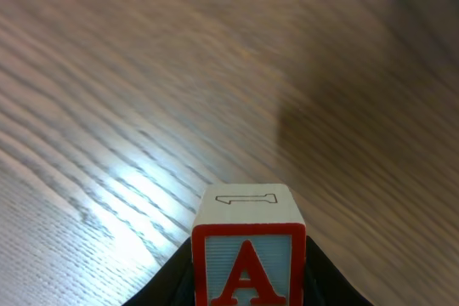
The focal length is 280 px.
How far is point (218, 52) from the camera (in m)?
0.151
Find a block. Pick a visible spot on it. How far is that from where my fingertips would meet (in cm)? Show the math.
Where the fingertips would meet: at (244, 251), depth ≈ 9.5 cm
Block: at (249, 224), depth ≈ 7.2 cm
Forward = object depth - fingertip depth = 7.2 - 9.5 = -2.3 cm
Right of the fingertips ≈ 0.2 cm
Down from the fingertips ≈ -1.5 cm
Straight-line distance = √(forward² + right² + down²) = √((-2.3)² + 0.2² + (-1.5)²) = 2.8 cm
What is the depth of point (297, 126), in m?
0.157
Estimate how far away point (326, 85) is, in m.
0.153
